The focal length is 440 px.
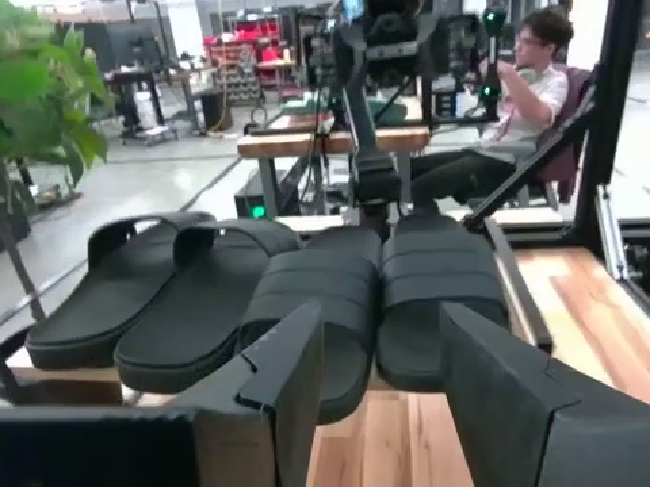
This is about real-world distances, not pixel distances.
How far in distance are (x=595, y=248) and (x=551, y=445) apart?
77.3 cm

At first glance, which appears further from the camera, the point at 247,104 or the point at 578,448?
the point at 247,104

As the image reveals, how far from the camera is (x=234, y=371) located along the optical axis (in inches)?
2.75

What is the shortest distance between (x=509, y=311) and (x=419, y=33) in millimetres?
289

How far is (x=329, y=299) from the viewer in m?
0.291

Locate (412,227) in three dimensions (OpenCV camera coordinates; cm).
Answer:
(7.4, -1.3, 36.4)

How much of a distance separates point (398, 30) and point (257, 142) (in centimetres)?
146.6

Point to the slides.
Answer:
(317, 292)

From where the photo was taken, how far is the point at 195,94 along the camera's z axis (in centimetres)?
560.3

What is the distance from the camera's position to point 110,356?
321 millimetres

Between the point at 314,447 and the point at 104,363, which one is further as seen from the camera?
the point at 314,447

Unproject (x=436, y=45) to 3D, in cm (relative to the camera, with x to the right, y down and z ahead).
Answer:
(11.0, -19.5, 42.5)

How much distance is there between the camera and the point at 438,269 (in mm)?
309

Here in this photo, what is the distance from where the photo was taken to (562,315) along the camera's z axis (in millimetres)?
566

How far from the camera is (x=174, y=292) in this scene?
37.2 cm

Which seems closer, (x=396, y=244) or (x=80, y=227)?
(x=396, y=244)

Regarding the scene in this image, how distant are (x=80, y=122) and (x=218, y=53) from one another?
18.213 ft

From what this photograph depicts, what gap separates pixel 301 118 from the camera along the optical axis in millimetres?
2170
